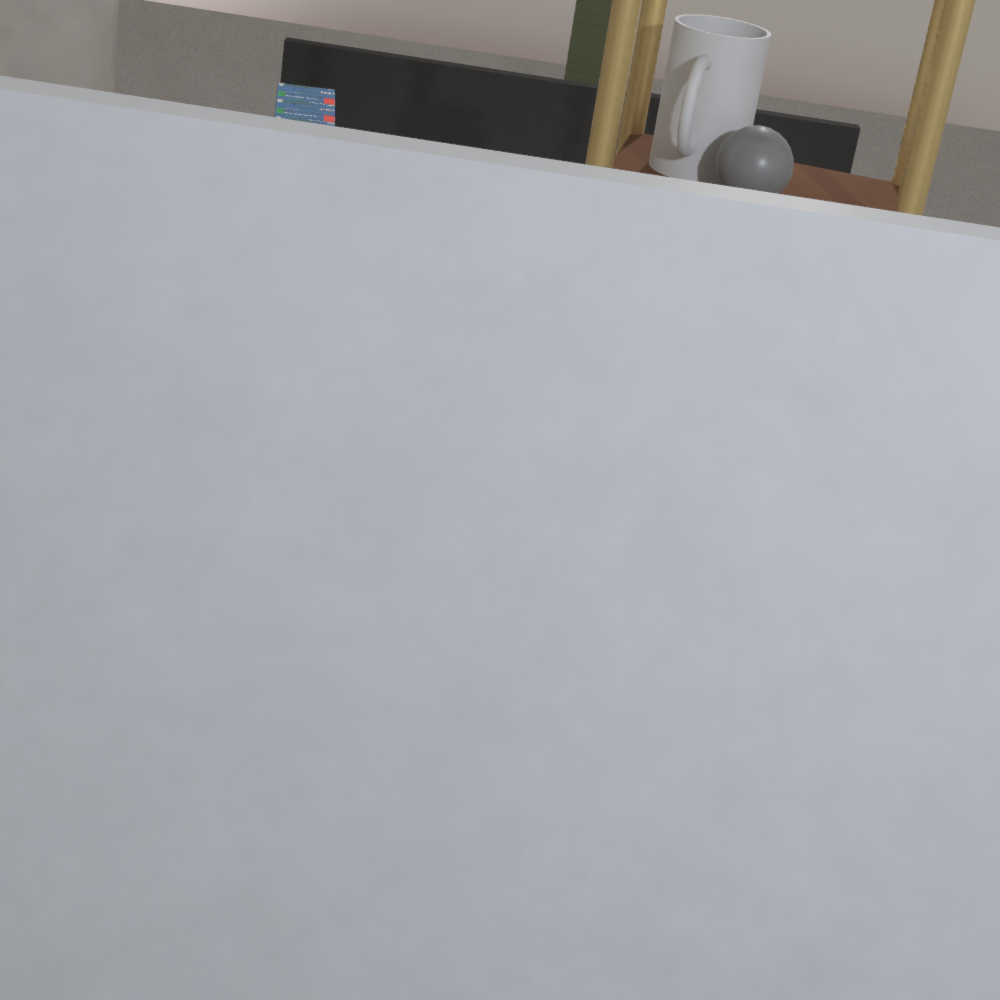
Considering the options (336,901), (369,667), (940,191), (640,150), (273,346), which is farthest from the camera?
(940,191)

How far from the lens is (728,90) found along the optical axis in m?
1.416

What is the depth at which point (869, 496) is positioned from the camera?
2.731ft

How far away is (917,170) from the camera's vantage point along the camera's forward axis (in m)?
1.332

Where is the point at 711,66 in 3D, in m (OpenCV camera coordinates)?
(0.156, -0.319, 1.409)

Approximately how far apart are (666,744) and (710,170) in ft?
2.181

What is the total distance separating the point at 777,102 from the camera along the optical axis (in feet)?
19.207

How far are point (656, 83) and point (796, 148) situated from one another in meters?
3.663

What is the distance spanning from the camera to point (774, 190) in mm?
1394

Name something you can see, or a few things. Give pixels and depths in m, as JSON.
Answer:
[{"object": "mug", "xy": [706, 93], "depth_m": 1.417}]

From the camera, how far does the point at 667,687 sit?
87.8 cm

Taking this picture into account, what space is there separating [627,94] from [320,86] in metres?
0.823

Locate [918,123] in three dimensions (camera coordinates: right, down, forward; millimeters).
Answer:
(290, -260, 1323)

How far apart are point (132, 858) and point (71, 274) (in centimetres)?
29.8

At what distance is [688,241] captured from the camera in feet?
2.582

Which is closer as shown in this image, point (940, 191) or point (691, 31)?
point (691, 31)

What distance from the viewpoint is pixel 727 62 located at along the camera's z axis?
4.615ft

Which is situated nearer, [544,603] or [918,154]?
[544,603]
